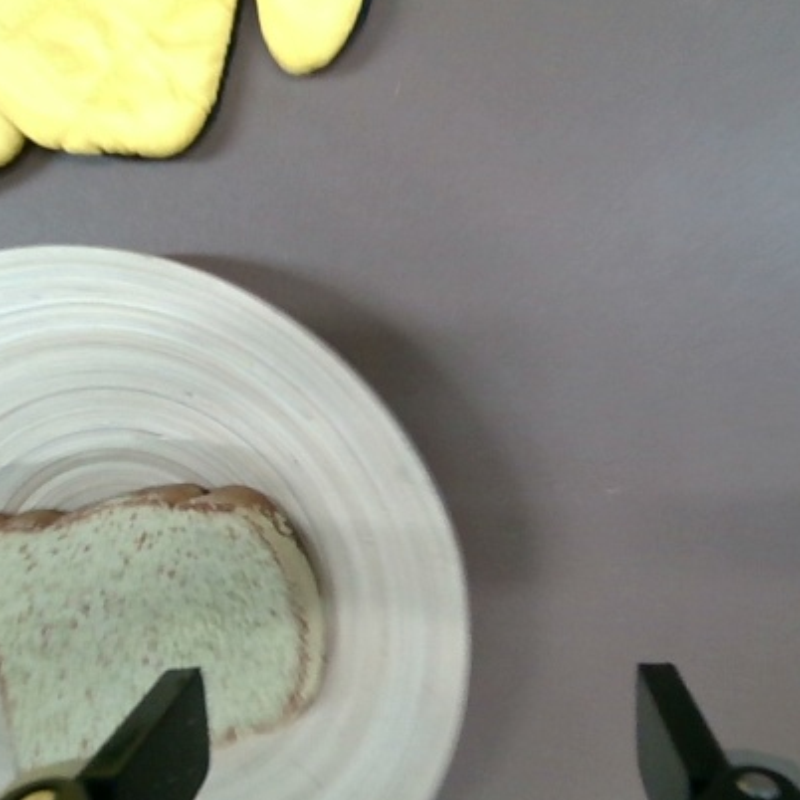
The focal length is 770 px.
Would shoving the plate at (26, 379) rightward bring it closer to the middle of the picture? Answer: Yes.
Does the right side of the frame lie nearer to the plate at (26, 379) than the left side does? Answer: No.
